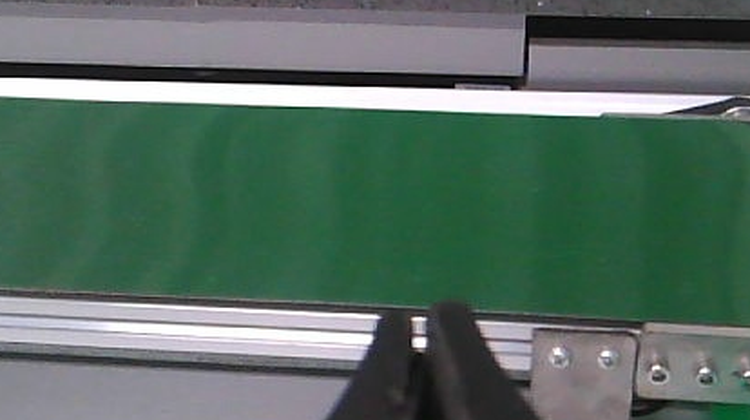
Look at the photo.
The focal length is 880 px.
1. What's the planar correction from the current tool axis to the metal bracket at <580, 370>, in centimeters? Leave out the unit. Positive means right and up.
[5.1, -10.4]
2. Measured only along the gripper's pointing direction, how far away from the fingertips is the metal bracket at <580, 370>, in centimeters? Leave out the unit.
14.7
